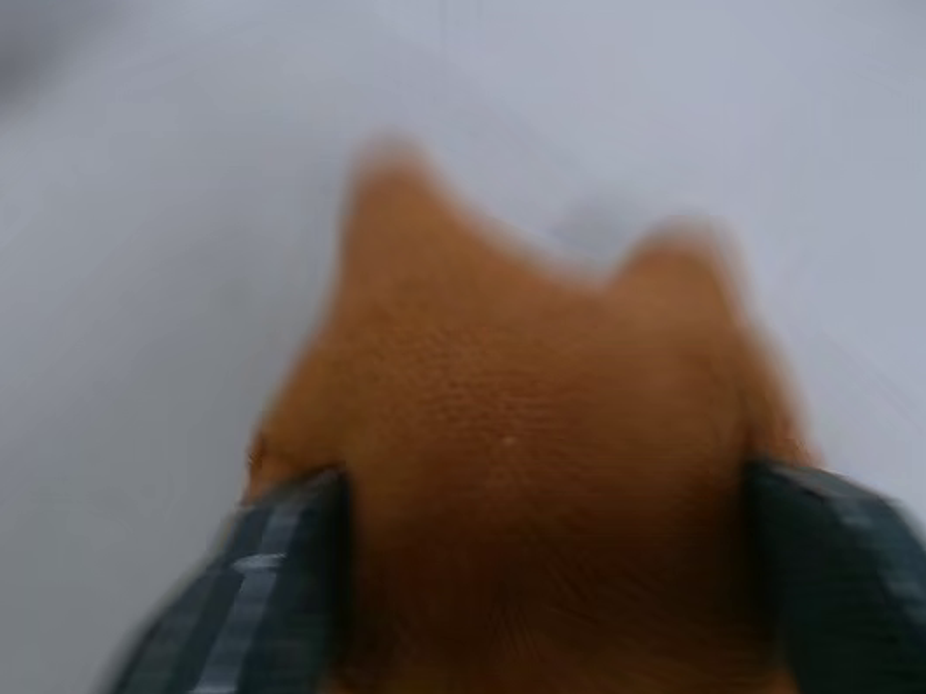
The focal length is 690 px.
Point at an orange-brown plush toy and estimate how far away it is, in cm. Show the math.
Location: (542, 432)
Opposite edges: (265, 419), (741, 512)
Apparent size = sqrt((741 - 265)**2 + (512 - 419)**2) = 485 px
True size ~ 7.0 cm
Depth = focal length * true size / apparent size = 690 * 7.0 / 485 = 10.0 cm
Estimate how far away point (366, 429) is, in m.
0.096
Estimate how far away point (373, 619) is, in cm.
9.1
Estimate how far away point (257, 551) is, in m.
0.073
